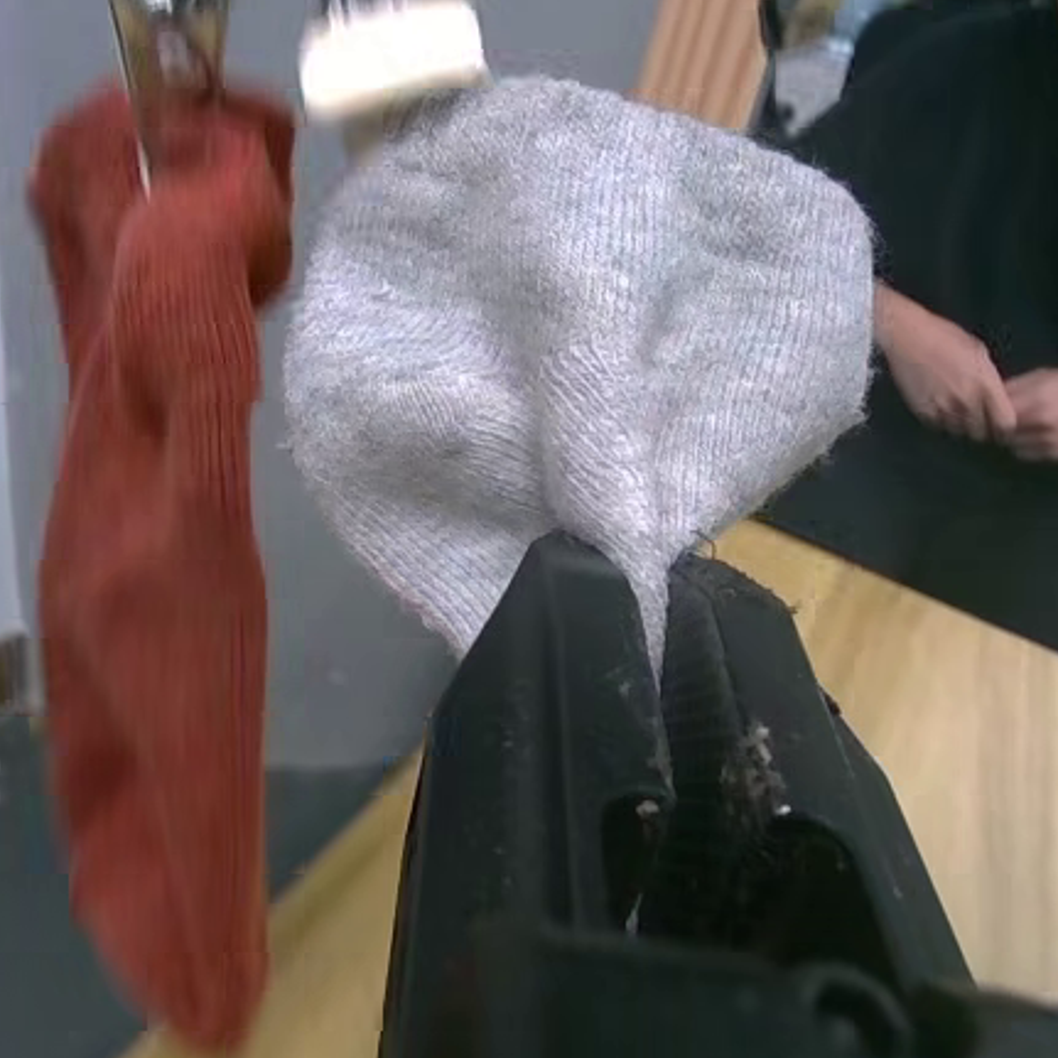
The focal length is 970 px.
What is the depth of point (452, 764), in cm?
6.8
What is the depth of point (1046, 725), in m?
0.44
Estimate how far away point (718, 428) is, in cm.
10.1
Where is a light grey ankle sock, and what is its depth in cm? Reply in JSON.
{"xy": [585, 312], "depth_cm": 9.5}
